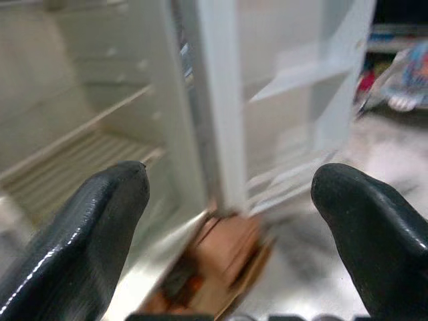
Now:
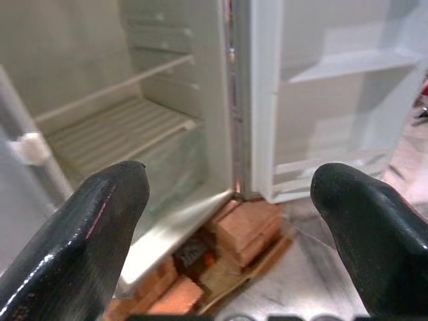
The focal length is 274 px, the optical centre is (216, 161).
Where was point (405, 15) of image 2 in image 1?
[335, 31]
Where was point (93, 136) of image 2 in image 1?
[56, 181]
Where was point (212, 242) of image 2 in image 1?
[196, 265]
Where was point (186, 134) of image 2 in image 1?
[154, 164]
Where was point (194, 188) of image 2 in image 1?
[170, 215]
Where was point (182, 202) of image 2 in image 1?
[160, 232]
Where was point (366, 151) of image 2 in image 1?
[324, 152]
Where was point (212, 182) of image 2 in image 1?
[186, 206]
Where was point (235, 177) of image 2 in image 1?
[208, 197]
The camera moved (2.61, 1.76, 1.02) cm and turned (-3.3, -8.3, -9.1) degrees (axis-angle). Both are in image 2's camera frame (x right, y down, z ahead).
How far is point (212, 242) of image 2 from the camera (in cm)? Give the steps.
Match in image 1: (196, 265)
Lens distortion: small
Without the rotation = (196, 265) rotated by (3.3, 8.3, 9.1) degrees = (221, 246)
Parallax in x = 221 - 212 = 9 px, too small to triangulate
Depth ≈ 89.2 cm
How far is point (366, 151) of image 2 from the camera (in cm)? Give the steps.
Match in image 1: (324, 152)
Lens distortion: small
Without the rotation = (324, 152) rotated by (3.3, 8.3, 9.1) degrees = (374, 157)
Parallax in x = 374 - 366 = 8 px, too small to triangulate
Depth ≈ 73.9 cm
